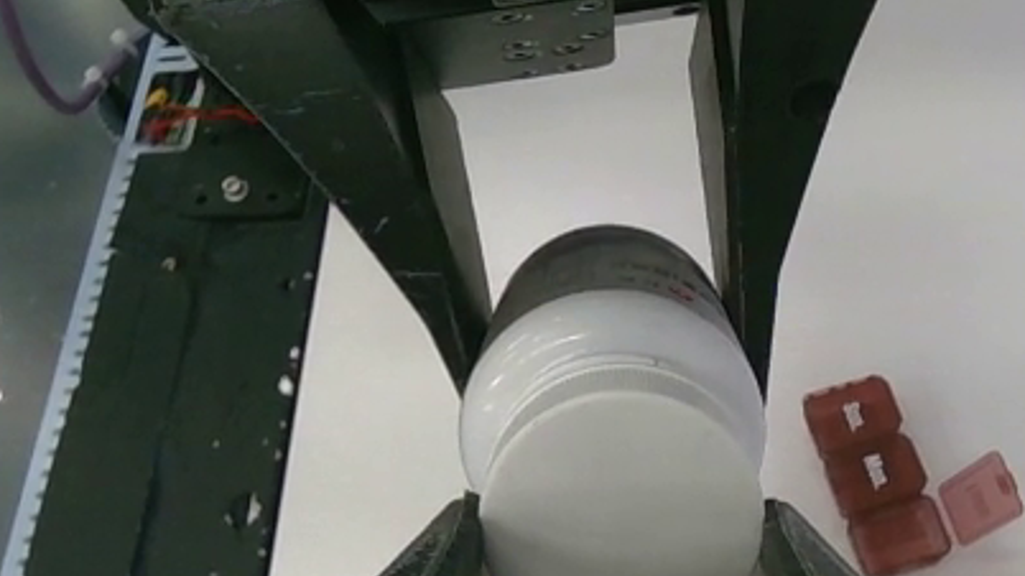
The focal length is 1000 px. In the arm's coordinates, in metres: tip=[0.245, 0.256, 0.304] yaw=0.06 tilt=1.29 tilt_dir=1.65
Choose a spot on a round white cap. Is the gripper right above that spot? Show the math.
Round white cap: pixel (623, 498)
Where the gripper would land: (630, 528)
Error right in the image ≈ 0.001 m
Error up in the image ≈ -0.001 m
Image right, in the arm's axes = (cos(yaw), sin(yaw)) = (cos(0.06), sin(0.06)) = (0.998, 0.060)
Image up, in the arm's axes = (-sin(yaw), cos(yaw)) = (-0.060, 0.998)
Move = error right × image right + error up × image up = 0.001 × (0.998, 0.060) + (-0.001) × (-0.060, 0.998) = (0.001, -0.001) m
Target = tip + move = (0.245, 0.256) + (0.001, -0.001) = (0.246, 0.255) m
Length of the move = √(0.001² + (-0.001)²) = 0.001 m
Lined up (within 0.02 m)? 0.001 < 0.02, so yes
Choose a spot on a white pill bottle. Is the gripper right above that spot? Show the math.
White pill bottle: pixel (613, 403)
Where the gripper would land: (630, 528)
Error right in the image ≈ 0.000 m
Error up in the image ≈ 0.009 m
Image right, in the arm's axes = (cos(yaw), sin(yaw)) = (cos(0.06), sin(0.06)) = (0.998, 0.060)
Image up, in the arm's axes = (-sin(yaw), cos(yaw)) = (-0.060, 0.998)
Move = error right × image right + error up × image up = 0.000 × (0.998, 0.060) + 0.009 × (-0.060, 0.998) = (-0.001, 0.009) m
Target = tip + move = (0.245, 0.256) + (-0.001, 0.009) = (0.244, 0.265) m
Length of the move = √((-0.001)² + 0.009²) = 0.009 m
Lined up (within 0.02 m)? 0.009 < 0.02, so yes
